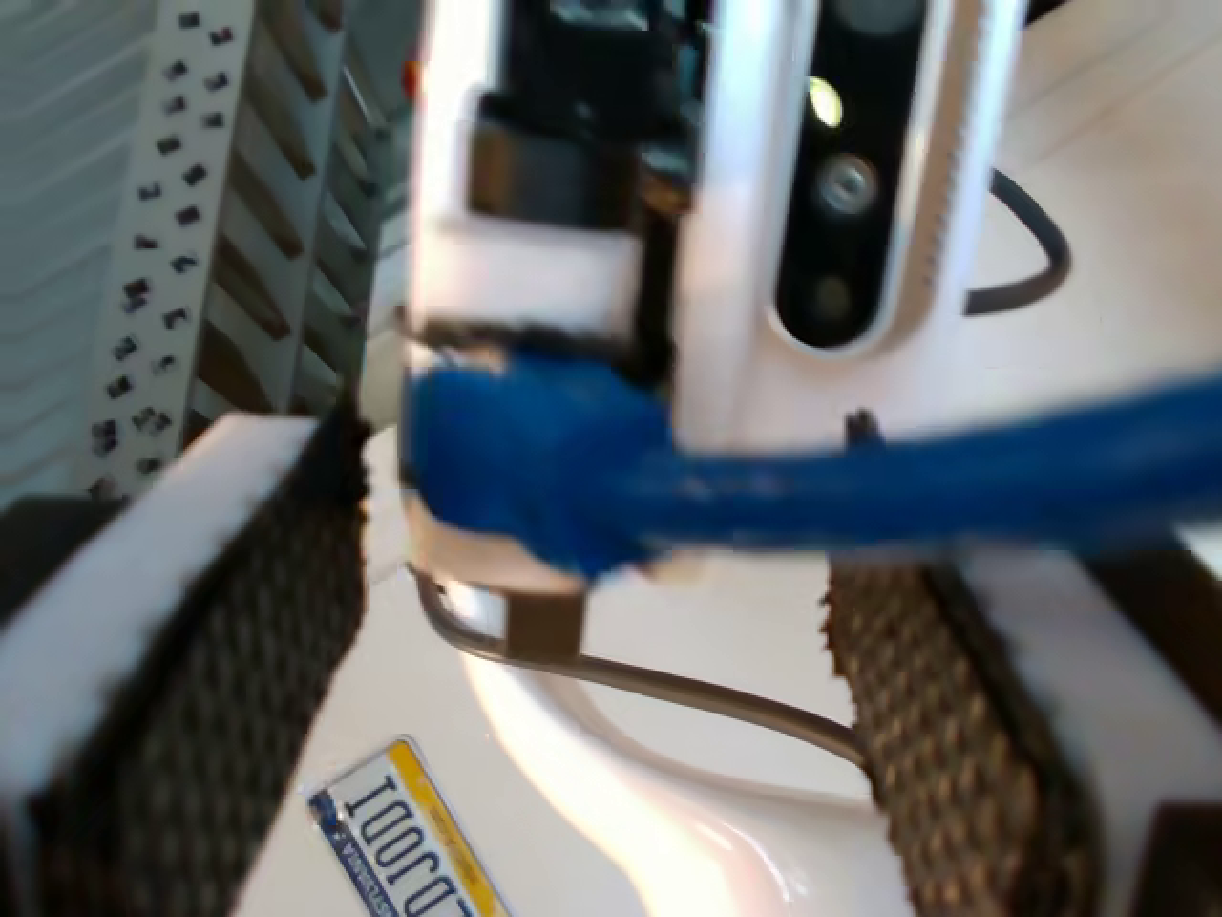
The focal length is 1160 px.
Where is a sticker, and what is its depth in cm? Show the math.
Position in the image: (411, 831)
Edges: (353, 883), (456, 824)
Apparent size = √((456 - 353)² + (883 - 824)²) = 119 px
True size ≈ 13.3 cm
Depth = focal length · true size / apparent size = 1160 · 13.3 / 119 = 129.6 cm
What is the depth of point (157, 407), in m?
3.291
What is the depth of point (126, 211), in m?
3.250
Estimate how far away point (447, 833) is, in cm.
129.3
